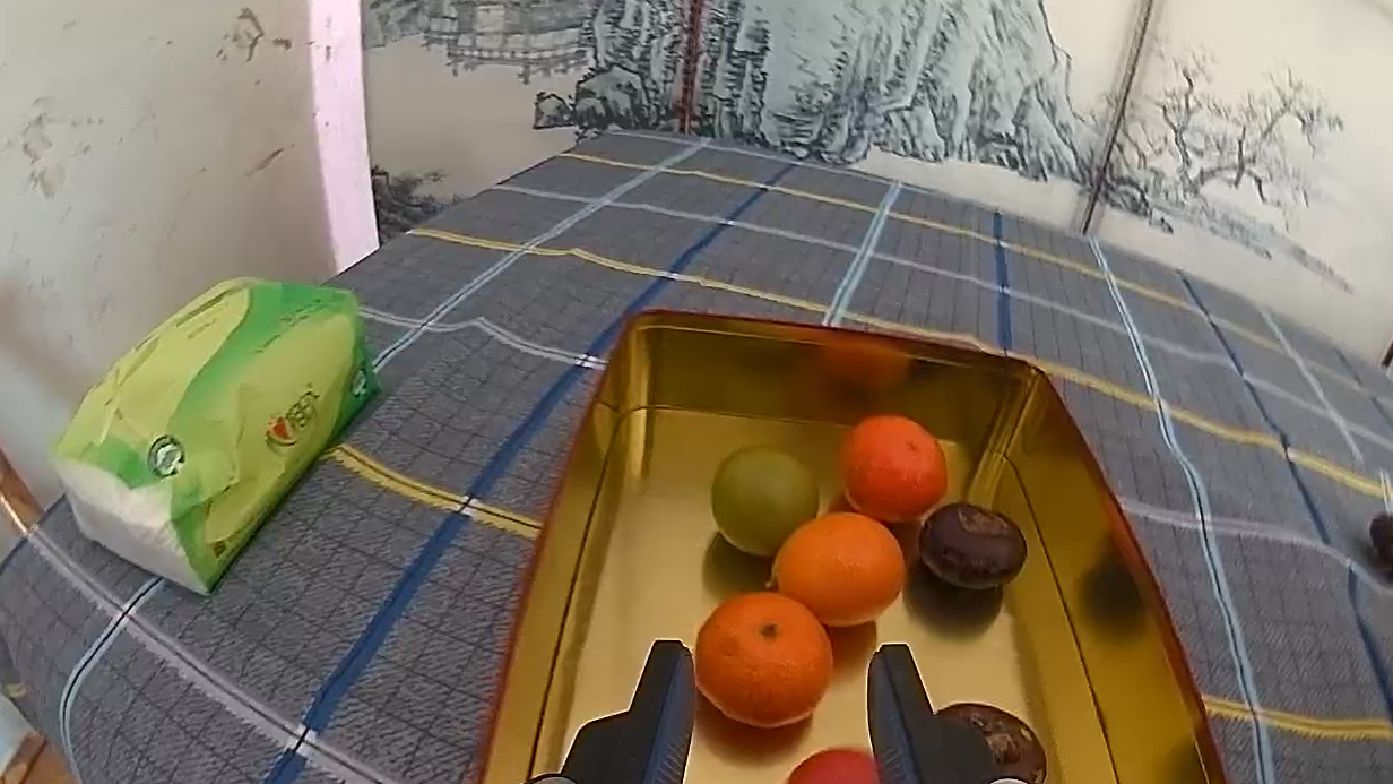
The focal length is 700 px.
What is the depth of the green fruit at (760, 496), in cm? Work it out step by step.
Actual span ≈ 3.6 cm
Endpoints: (721, 536), (797, 460)
Span in pixels = √((797 − 721)² + (536 − 460)²) = 107 px
Depth = focal length × actual span ÷ span in pixels = 700 × 3.6 ÷ 107 = 23.6 cm
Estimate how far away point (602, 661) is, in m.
0.20
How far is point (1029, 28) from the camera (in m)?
0.61
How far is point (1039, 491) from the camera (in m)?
0.27
